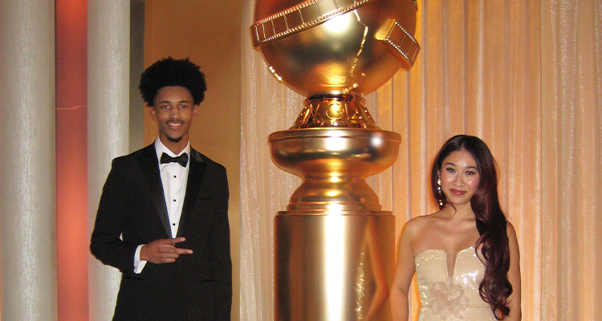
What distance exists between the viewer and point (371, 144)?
2.15 meters

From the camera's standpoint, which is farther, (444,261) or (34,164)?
(34,164)

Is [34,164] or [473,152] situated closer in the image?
[473,152]

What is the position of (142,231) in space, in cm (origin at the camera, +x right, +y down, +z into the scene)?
(-63, 28, 218)

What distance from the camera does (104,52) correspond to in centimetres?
298

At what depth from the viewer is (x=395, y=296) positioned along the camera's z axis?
7.38ft

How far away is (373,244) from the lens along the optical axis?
2.16 meters

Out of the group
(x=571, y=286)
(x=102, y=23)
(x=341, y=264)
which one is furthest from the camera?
(x=102, y=23)

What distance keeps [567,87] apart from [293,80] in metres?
1.29

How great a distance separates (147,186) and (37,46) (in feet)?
4.33

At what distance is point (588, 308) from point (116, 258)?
2.03m

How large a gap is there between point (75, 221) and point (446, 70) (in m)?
2.23

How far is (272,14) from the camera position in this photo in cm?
210

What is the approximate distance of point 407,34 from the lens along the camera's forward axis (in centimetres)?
215

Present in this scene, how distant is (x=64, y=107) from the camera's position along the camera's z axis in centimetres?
324

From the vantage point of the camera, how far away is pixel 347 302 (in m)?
2.10

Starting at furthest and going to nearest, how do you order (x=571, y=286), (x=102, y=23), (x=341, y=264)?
(x=102, y=23), (x=571, y=286), (x=341, y=264)

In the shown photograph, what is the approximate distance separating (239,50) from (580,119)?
6.13 feet

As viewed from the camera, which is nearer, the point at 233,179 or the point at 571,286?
the point at 571,286

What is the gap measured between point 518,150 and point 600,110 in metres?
0.39

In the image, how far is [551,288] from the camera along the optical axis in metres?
2.51

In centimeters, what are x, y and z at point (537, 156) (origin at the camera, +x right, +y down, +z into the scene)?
(113, -2, 264)

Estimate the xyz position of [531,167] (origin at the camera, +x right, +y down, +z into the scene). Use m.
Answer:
(1.10, 0.03, 2.64)
